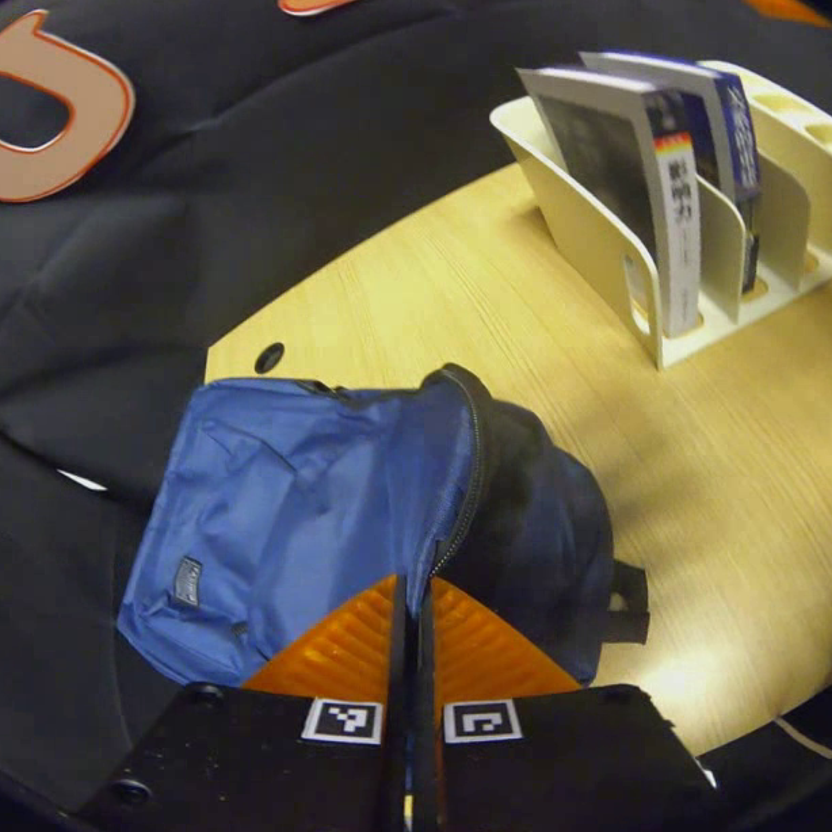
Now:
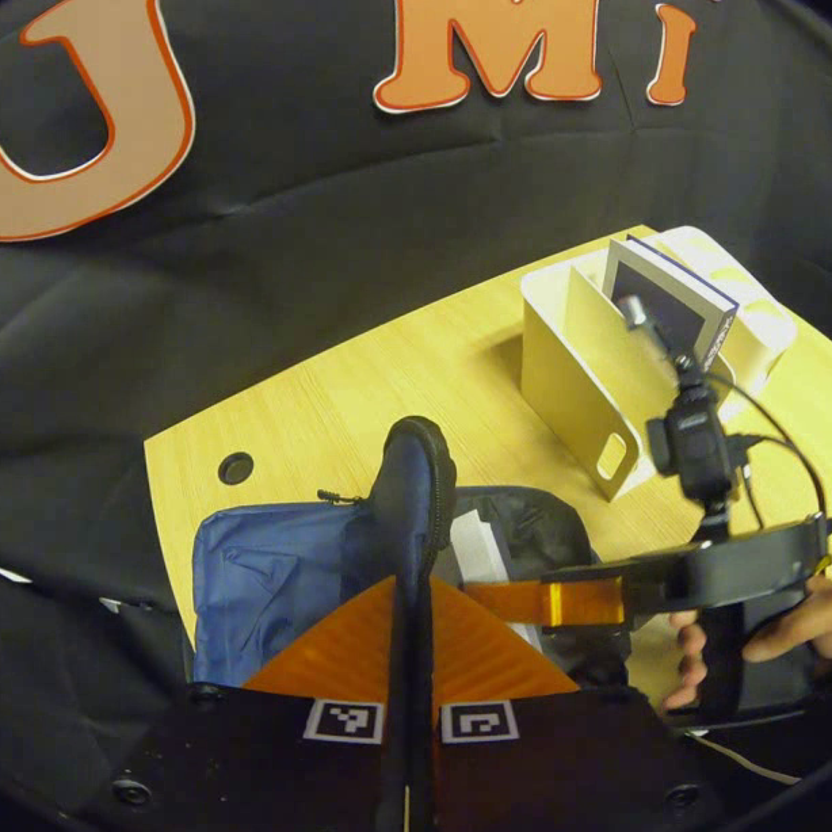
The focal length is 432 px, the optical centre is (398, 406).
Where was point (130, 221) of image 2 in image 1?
[125, 156]
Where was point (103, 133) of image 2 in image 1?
[64, 106]
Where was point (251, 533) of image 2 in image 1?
[231, 407]
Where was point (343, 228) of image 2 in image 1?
[322, 115]
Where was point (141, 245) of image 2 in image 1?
[141, 174]
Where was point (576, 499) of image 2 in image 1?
[611, 367]
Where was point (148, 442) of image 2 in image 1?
[211, 349]
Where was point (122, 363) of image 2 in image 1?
[161, 276]
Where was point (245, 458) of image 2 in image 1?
[279, 348]
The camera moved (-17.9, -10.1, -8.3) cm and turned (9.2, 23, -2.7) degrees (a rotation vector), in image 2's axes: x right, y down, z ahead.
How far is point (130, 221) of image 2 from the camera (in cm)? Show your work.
In image 1: (125, 156)
Lens distortion: too large to triangulate
Estimated depth ≈ 34.3 cm
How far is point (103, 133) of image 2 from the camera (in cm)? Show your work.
In image 1: (64, 106)
Lens distortion: too large to triangulate
Estimated depth ≈ 22.7 cm
